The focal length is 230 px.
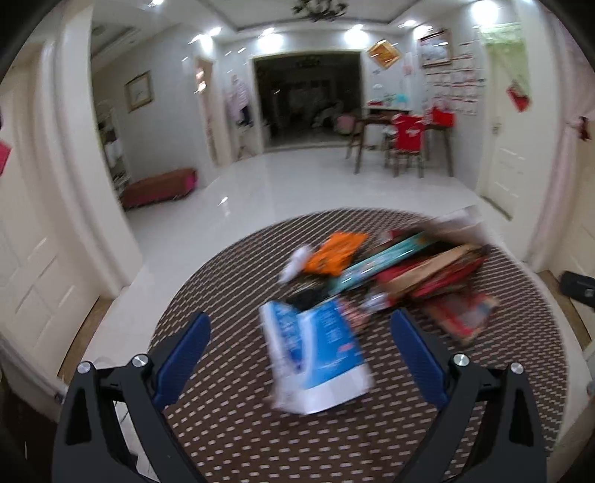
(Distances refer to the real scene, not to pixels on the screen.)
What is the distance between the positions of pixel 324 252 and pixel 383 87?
4786mm

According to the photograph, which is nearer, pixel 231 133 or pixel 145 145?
pixel 145 145

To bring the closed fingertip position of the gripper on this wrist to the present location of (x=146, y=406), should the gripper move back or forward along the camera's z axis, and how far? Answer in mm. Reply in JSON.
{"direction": "back", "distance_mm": 86}

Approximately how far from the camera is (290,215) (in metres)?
2.054

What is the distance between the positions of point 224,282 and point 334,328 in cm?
19.9

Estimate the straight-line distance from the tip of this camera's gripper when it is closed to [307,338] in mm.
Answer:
106

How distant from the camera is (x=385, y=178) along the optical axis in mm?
2677

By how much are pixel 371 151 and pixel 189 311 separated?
14.453 ft

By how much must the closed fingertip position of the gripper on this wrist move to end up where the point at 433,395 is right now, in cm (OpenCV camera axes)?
(5.0, 1.9, -6.9)

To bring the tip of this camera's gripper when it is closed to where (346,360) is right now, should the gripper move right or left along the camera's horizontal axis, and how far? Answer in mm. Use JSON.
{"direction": "right", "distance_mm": 42}

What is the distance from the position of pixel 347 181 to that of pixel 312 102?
326.7cm

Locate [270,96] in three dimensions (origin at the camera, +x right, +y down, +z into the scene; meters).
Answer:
(-0.654, -3.484, 4.373)

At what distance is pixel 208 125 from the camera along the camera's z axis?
11.554 feet

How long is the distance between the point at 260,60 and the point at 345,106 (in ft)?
7.400

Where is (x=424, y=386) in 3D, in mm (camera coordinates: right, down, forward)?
(50, 54, 70)

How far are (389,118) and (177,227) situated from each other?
2792mm

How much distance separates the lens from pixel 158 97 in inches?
88.69

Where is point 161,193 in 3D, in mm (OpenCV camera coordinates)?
(-1931, -793, 2739)

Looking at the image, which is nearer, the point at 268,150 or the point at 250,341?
the point at 250,341

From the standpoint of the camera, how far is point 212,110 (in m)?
3.382

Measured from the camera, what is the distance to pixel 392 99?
11.769ft

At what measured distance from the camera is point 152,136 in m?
2.581

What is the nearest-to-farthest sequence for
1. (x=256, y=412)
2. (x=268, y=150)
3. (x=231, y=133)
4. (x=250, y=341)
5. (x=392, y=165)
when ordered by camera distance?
1. (x=256, y=412)
2. (x=250, y=341)
3. (x=392, y=165)
4. (x=231, y=133)
5. (x=268, y=150)

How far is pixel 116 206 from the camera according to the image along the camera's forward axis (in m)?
1.322

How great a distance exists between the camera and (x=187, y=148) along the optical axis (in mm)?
2772

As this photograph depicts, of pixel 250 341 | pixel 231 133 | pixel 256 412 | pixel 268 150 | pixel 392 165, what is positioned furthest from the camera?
pixel 268 150

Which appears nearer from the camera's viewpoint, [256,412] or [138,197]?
[256,412]
